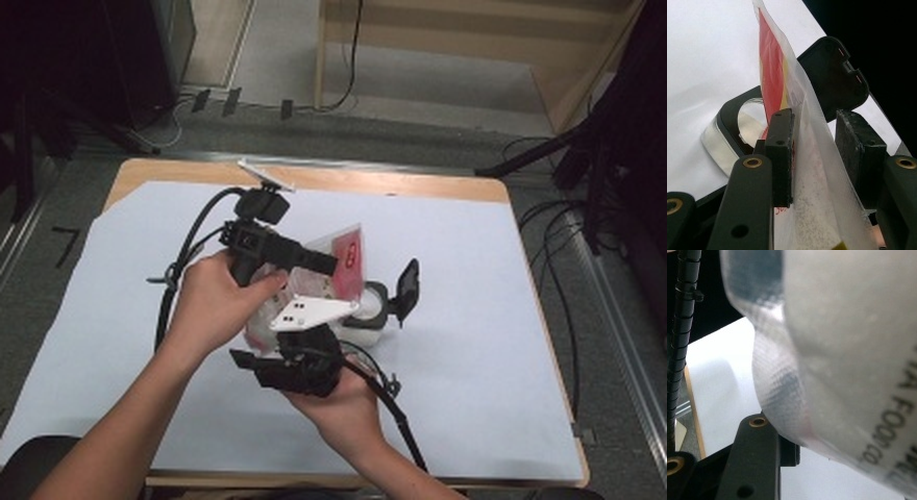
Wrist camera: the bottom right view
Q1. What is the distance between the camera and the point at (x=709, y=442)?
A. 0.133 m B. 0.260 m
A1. B

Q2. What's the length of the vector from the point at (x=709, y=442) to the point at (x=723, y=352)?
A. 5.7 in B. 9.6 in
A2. A

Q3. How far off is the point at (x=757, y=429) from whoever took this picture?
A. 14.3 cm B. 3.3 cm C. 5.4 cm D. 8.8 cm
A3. D

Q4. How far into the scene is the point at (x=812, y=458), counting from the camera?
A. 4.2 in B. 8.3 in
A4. B

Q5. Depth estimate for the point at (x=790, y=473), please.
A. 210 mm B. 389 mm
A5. A

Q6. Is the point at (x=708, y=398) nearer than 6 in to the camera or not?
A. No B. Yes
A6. A

